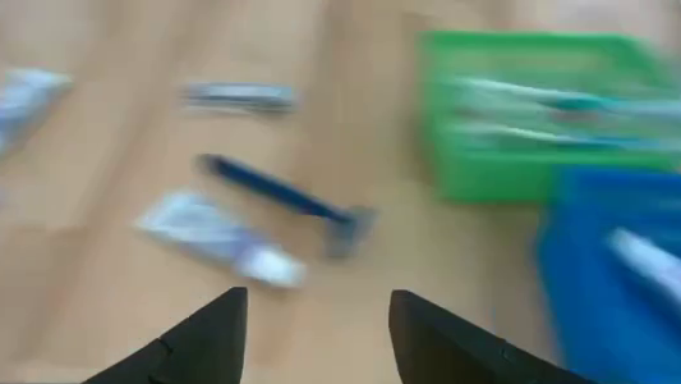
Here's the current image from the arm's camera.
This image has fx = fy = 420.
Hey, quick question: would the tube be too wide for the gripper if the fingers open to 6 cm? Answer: no
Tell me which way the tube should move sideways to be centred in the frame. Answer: right
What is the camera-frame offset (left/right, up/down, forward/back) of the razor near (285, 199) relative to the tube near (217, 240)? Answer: 3.8 cm to the right / 2.5 cm up / 2.0 cm forward
